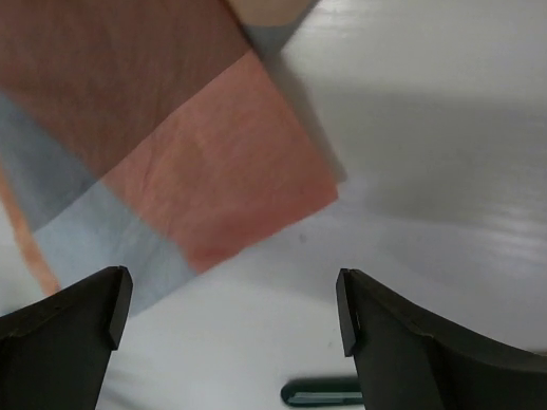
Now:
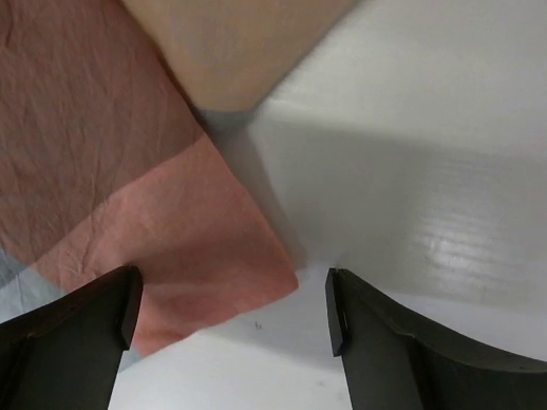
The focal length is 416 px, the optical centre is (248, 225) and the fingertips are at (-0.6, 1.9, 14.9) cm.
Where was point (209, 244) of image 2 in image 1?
[256, 160]
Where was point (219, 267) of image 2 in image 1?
[264, 182]
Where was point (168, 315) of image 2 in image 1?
[219, 233]
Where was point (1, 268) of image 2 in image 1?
[76, 181]
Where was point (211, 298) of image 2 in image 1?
[258, 213]
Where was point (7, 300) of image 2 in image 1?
[81, 211]
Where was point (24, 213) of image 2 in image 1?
[97, 129]
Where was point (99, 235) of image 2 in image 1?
[160, 153]
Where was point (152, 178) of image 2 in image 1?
[205, 94]
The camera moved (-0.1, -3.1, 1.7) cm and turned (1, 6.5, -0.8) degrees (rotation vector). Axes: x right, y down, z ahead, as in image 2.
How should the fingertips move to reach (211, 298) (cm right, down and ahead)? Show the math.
In image 1: (258, 213)
Lens distortion: small
Corrected for the turn = (258, 213) rotated by (-1, -6.5, 0.8) degrees = (211, 220)
Shift in y = 220 - 298 = -78 px
Pixels from centre = 220 - 225 = -5 px
Depth = (focal length · move down - pixels from centre · move ahead) / shift = (416 · (-3.1) - (-5) · 1.7) / (-78) = (-1289.6 - (-8.5)) / (-78) = -1281.1 / (-78) = 16.4 cm
Right of the camera = (x - centre x) · depth / focal length = (211 - 248) · 16.4 / 416 = -1.5 cm
Down from the camera = (y - centre y) · depth / focal length = (298 - 225) · 16.4 / 416 = 2.9 cm
From the fingertips = (right, down, depth) - fingertips = (-1.5, 2.9, 16.4) - (-0.6, 1.9, 14.9) = (-0.9, 1.0, 1.5) cm
Between the fingers? maybe
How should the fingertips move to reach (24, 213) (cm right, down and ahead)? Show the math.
In image 1: (97, 129)
Lens distortion: small
Corrected for the turn = (97, 129) rotated by (-1, -6.5, 0.8) degrees = (43, 130)
Shift in y = 130 - 213 = -83 px
Pixels from centre = 130 - 225 = -95 px
Depth = (focal length · move down - pixels from centre · move ahead) / shift = (416 · (-3.1) - (-95) · 1.7) / (-83) = (-1289.6 - (-161.5)) / (-83) = -1128.1 / (-83) = 13.6 cm
Right of the camera = (x - centre x) · depth / focal length = (24 - 248) · 13.6 / 416 = -7.3 cm
Down from the camera = (y - centre y) · depth / focal length = (213 - 225) · 13.6 / 416 = -0.4 cm
From the fingertips = (right, down, depth) - fingertips = (-7.3, -0.4, 13.6) - (-0.6, 1.9, 14.9) = (-6.7, -2.3, -1.3) cm
Between the fingers? no
